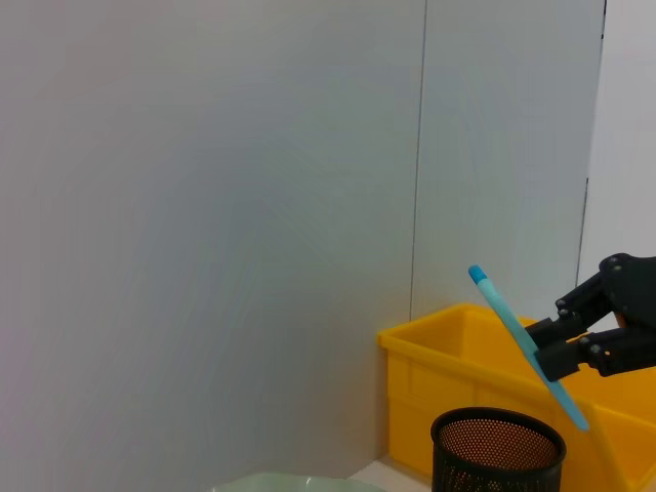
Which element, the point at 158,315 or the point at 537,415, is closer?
the point at 158,315

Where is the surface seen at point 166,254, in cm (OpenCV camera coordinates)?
(-9.1, 0.4, 36.9)

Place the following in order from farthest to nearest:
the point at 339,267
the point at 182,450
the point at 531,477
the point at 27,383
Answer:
1. the point at 339,267
2. the point at 182,450
3. the point at 531,477
4. the point at 27,383

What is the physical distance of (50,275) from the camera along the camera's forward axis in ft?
1.054

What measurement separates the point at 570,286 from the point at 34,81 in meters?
0.746

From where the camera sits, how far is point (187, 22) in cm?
35.3

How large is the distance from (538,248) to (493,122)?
0.205 metres

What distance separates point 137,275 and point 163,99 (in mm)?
100

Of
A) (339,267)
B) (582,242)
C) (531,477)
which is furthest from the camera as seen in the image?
(582,242)

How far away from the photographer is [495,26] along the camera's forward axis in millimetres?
600

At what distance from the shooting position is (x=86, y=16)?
1.024 ft

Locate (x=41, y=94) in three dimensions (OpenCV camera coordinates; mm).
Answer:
(-134, -74, 303)

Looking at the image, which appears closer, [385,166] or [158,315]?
[158,315]

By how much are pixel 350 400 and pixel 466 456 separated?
11.7 cm

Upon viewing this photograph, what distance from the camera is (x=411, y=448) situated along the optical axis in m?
0.543

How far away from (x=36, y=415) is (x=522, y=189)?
1.803 feet

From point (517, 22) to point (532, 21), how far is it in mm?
35

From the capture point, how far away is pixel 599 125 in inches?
32.23

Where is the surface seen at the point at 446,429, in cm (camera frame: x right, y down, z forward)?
(8.5, 12.3, 42.6)

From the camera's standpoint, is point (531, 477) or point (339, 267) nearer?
point (531, 477)

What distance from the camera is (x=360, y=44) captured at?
463mm

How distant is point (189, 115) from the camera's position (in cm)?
36.5

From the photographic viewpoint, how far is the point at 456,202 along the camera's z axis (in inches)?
23.66
